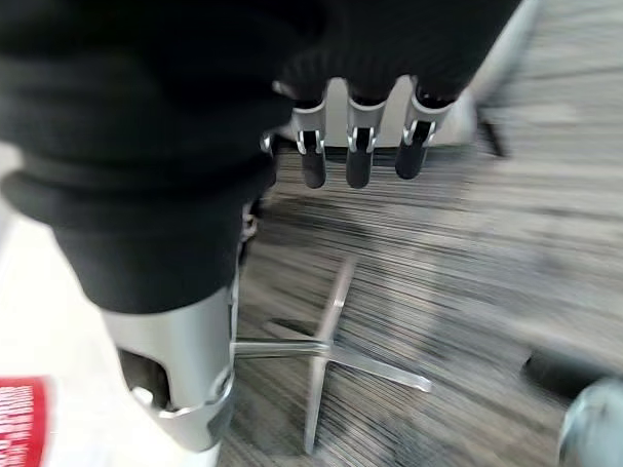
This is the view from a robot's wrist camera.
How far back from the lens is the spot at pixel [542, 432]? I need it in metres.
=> around 0.508 m
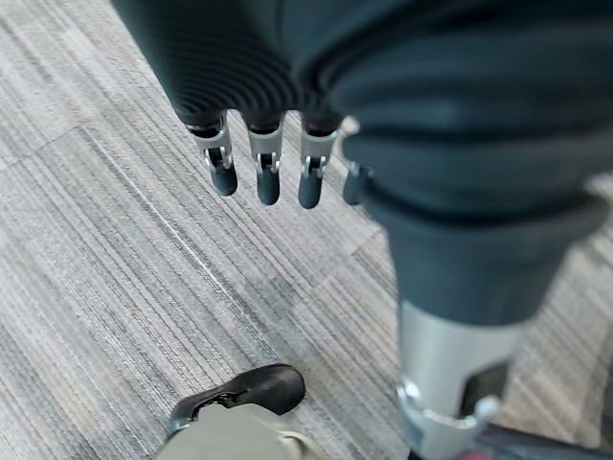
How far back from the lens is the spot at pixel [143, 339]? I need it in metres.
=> around 0.434 m
